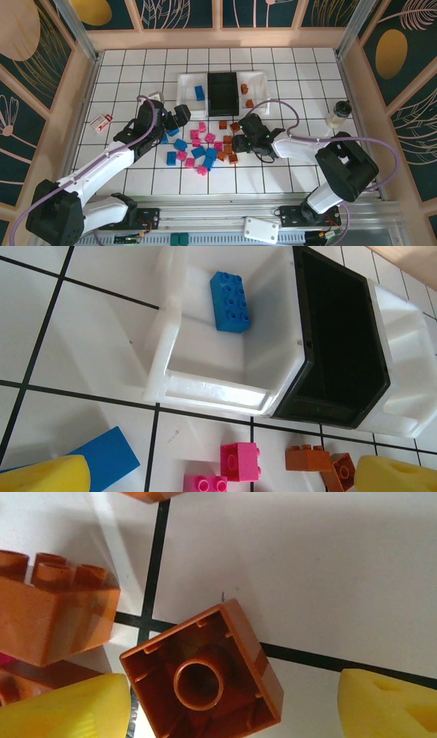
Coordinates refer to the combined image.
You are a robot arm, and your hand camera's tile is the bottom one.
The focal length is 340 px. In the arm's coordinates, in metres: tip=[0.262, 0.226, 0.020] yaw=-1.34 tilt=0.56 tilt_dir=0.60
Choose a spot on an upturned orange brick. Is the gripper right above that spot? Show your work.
Upturned orange brick: at (202, 681)
Where the gripper would land: (232, 689)
Offset right in the picture ~ -0.010 m
Offset up in the picture ~ 0.001 m
Picture right, in the arm's axes = (cos(yaw), sin(yaw)) = (cos(-1.34), sin(-1.34)) = (0.229, -0.973)
Picture up, in the arm's axes = (-sin(yaw), cos(yaw)) = (0.973, 0.229)
Move = offset right * picture right + offset up * picture up = -0.010 * (0.229, -0.973) + 0.001 * (0.973, 0.229) = (-0.001, 0.010) m
Goal = tip + move = (0.262, 0.226) + (-0.001, 0.010) = (0.261, 0.236) m
Distance to move = sqrt((-0.001)**2 + 0.010**2) = 0.010 m
Lined up (within 0.02 m)? 0.010 < 0.02, so yes
